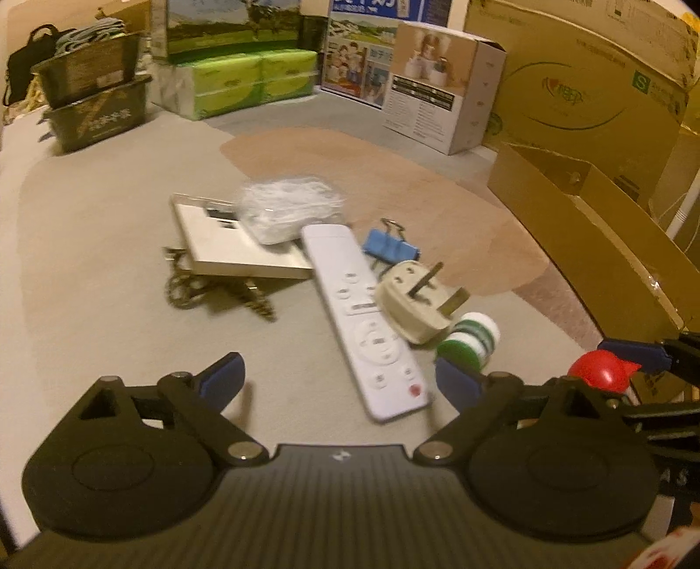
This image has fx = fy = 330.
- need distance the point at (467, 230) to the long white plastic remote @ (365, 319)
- 17.0 cm.
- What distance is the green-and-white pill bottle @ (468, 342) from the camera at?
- 17.2 cm.
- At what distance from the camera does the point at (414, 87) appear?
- 41.3 cm.
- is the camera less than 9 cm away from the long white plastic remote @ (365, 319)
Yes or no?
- No.
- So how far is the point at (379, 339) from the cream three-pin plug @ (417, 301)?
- 3.2 cm.
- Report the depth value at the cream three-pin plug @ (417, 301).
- 19.1 cm.
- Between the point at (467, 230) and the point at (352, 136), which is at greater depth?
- The point at (352, 136).
